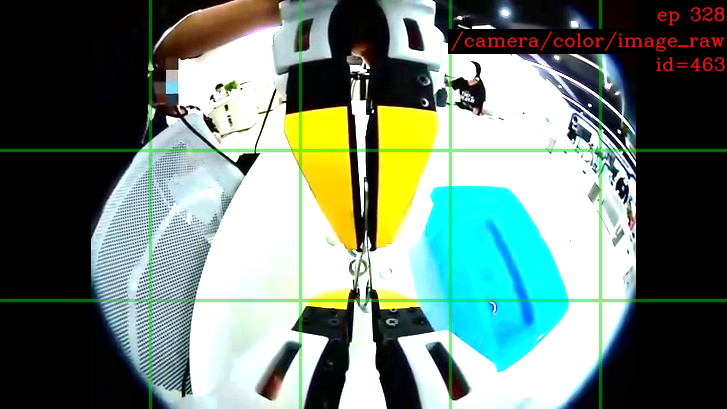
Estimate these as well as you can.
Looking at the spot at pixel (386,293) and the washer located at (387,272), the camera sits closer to the spot at pixel (386,293).
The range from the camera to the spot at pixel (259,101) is 110.1 in.
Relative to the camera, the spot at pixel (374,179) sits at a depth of 2.2 in.
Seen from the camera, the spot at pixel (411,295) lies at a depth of 5.6 in.
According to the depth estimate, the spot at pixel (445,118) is 20.3 in from the camera.
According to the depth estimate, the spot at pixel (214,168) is 7.8 in from the camera.
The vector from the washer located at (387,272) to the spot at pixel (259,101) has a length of 162.8 in.
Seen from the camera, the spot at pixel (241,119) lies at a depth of 91.7 in.
